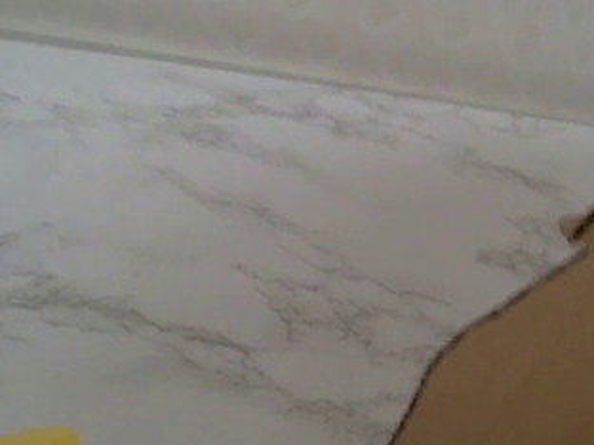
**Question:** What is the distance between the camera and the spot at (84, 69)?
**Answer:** 18.8 inches

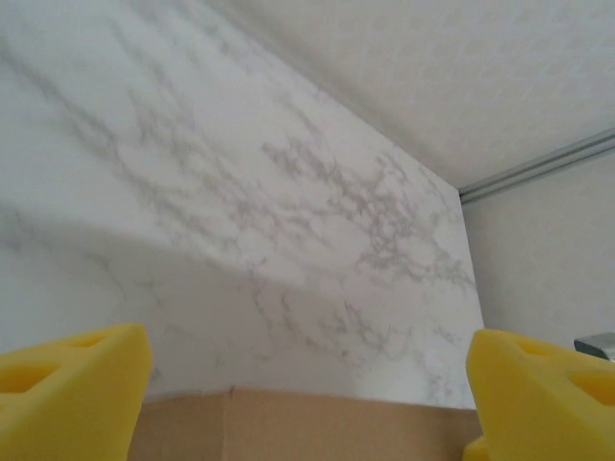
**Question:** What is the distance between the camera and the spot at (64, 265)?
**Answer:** 10.5 inches

